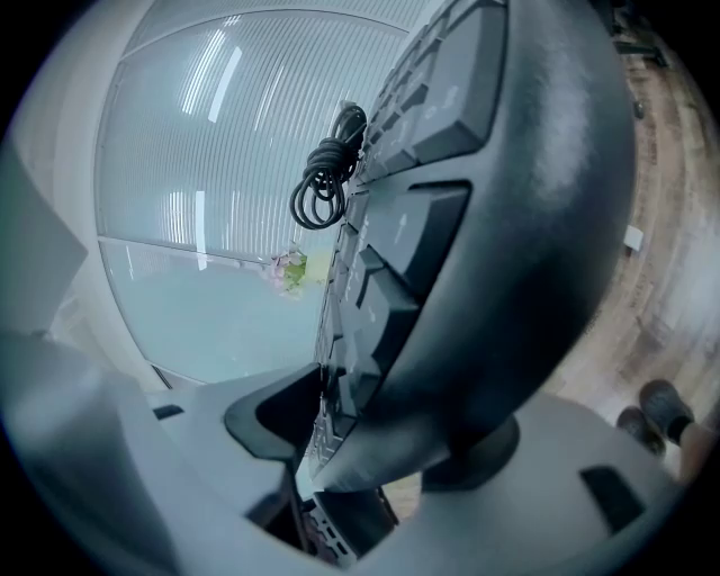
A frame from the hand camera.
Of pixel column 260, row 327 and pixel column 318, row 205, the one with the larger depth is pixel column 260, row 327.
The direct distance between pixel column 293, row 149 and pixel column 272, row 339 works out to 33.3 inches.
In terms of distance to the camera, between pixel column 293, row 149 and pixel column 297, row 314 the larger belongs to pixel column 297, row 314.
In camera coordinates, pixel column 231, row 342 has a depth of 30.0 inches.
The distance between the lens and pixel column 278, row 312 is 28.9 inches.
